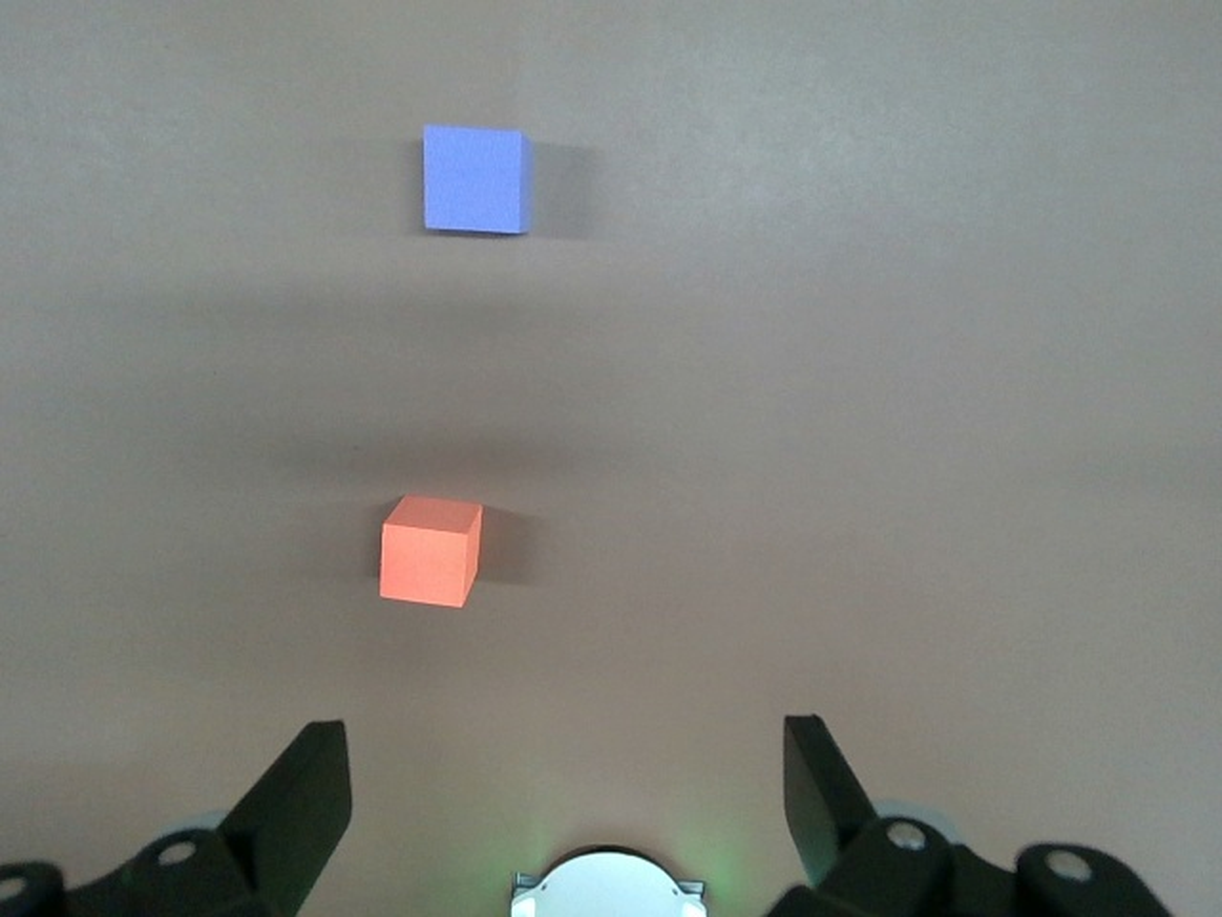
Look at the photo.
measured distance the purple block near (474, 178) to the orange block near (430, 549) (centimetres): 25
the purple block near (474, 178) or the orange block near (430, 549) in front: purple block
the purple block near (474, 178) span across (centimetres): 7
